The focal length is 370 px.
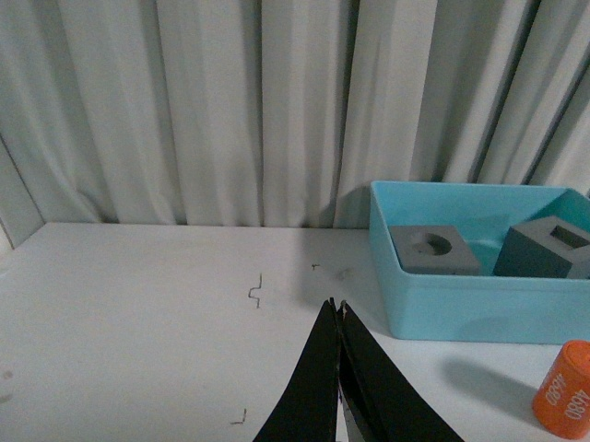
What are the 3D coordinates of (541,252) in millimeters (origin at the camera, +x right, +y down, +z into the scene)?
(312, 33, 461)

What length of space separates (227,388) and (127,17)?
0.46 m

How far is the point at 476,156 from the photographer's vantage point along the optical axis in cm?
57.3

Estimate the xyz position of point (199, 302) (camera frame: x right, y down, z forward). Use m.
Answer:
(-0.125, 0.100, 0.484)

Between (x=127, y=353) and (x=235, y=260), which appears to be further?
(x=235, y=260)

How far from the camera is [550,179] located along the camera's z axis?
57.6 cm

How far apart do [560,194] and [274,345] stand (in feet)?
1.63

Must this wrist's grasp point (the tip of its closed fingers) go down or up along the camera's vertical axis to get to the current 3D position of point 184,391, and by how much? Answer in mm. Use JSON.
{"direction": "down", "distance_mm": 147}

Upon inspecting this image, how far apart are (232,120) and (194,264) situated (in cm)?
21.9

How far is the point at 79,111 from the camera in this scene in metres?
0.54

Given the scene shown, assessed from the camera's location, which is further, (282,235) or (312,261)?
(282,235)

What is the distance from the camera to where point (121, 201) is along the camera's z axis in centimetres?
60.7

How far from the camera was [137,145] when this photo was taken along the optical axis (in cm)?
54.5

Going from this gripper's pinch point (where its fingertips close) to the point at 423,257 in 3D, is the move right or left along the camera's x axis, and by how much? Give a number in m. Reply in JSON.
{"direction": "right", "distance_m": 0.145}

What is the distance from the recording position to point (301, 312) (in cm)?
46.9

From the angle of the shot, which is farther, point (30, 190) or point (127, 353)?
point (30, 190)

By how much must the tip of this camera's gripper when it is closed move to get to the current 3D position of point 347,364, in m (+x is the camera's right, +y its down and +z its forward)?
(0.002, 0.008, -0.025)

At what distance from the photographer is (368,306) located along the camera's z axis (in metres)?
0.48

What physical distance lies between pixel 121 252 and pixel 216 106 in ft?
0.89

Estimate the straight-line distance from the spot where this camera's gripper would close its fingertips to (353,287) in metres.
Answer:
0.42

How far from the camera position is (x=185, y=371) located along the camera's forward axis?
15.48 inches

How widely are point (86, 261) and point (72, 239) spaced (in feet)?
0.26

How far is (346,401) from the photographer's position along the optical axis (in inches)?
3.20

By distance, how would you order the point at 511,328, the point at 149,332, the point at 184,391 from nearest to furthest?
the point at 184,391
the point at 511,328
the point at 149,332

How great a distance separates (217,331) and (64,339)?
6.97 inches

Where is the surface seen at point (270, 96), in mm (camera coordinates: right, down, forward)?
(-33, -177, 500)

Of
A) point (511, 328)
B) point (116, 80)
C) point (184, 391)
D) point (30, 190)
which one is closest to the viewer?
point (184, 391)
